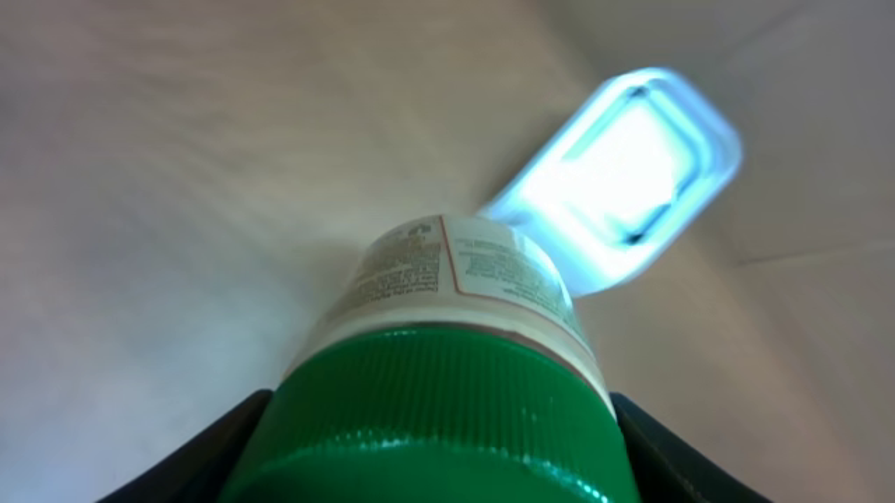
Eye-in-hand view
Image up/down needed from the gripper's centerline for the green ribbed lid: Up.
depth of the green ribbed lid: 6.0 cm.
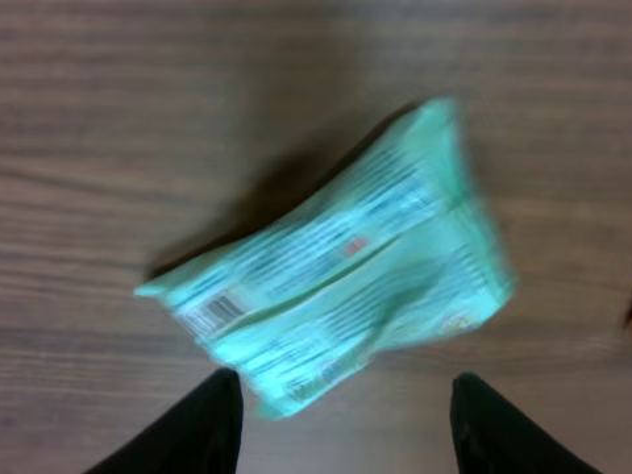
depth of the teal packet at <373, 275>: 15.7 cm.
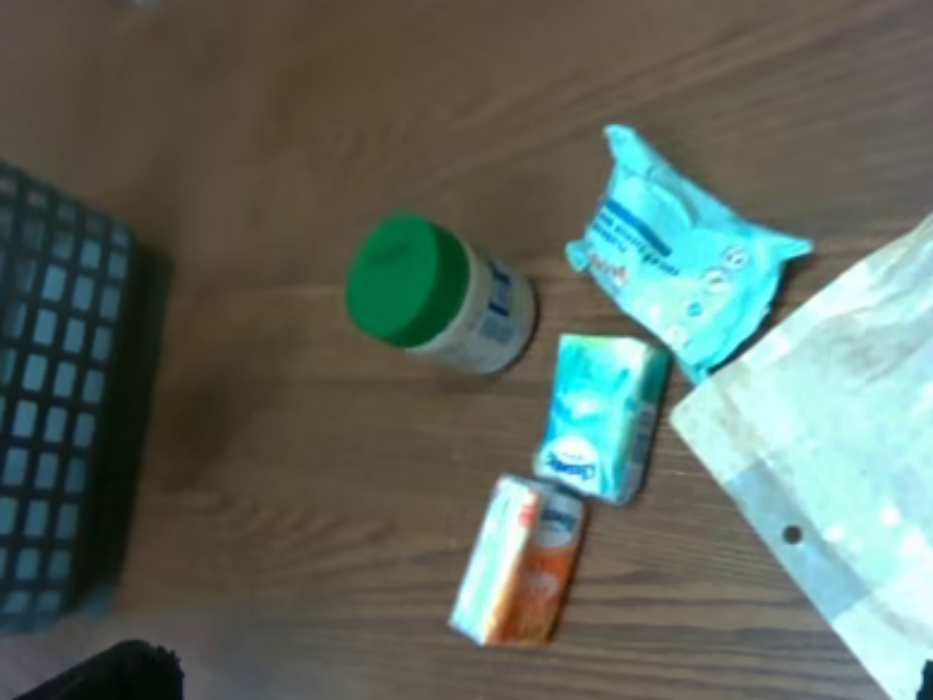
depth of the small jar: 37.6 cm.
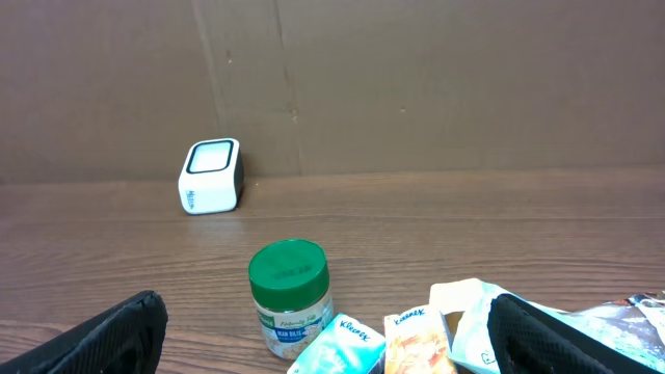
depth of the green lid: 25.9 cm.
